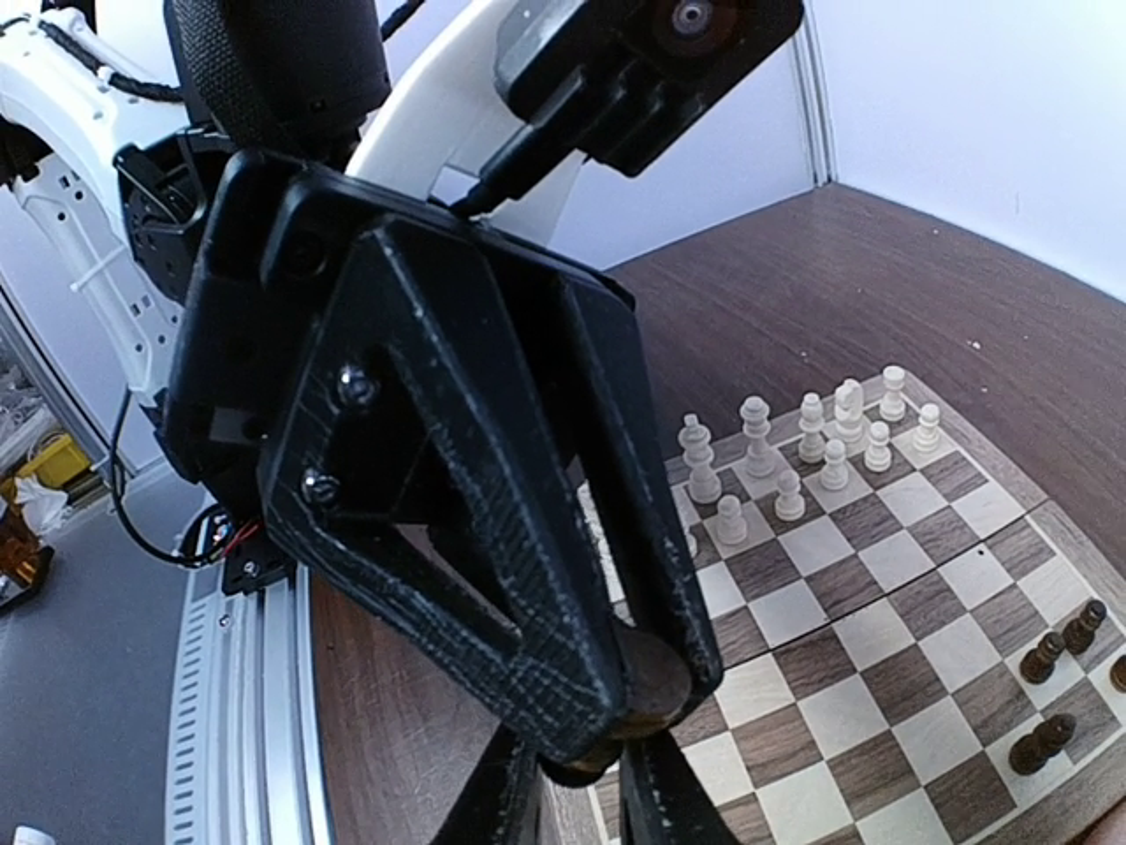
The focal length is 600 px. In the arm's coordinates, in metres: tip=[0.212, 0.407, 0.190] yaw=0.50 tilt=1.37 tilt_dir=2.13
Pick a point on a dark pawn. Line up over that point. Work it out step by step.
Dark pawn: at (1038, 664)
Going straight down, the gripper lands at: (581, 736)
Gap right in the picture: about 0.156 m
Gap up in the picture: about 0.042 m
Picture right, in the arm's axes = (cos(yaw), sin(yaw)) = (cos(0.50), sin(0.50)) = (0.878, 0.479)
Picture up, in the arm's axes = (-sin(yaw), cos(yaw)) = (-0.479, 0.878)
Move = gap right * picture right + gap up * picture up = 0.156 * (0.878, 0.479) + 0.042 * (-0.479, 0.878) = (0.117, 0.112) m
New position = tip + move = (0.212, 0.407) + (0.117, 0.112) = (0.329, 0.519) m
Length of the move = sqrt(0.117^2 + 0.112^2) = 0.162 m
Already lined up (within 0.02 m)? 0.162 >= 0.02, so no
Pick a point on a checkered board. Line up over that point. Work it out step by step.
Checkered board: at (877, 620)
Going straight down, the gripper lands at: (581, 736)
Gap right in the picture: about 0.097 m
Gap up in the picture: about 0.094 m
Picture right, in the arm's axes = (cos(yaw), sin(yaw)) = (cos(0.50), sin(0.50)) = (0.878, 0.479)
Picture up, in the arm's axes = (-sin(yaw), cos(yaw)) = (-0.479, 0.878)
Move = gap right * picture right + gap up * picture up = 0.097 * (0.878, 0.479) + 0.094 * (-0.479, 0.878) = (0.040, 0.129) m
New position = tip + move = (0.212, 0.407) + (0.040, 0.129) = (0.252, 0.536) m
Length of the move = sqrt(0.040^2 + 0.129^2) = 0.135 m
Already lined up (within 0.02 m)? 0.135 >= 0.02, so no
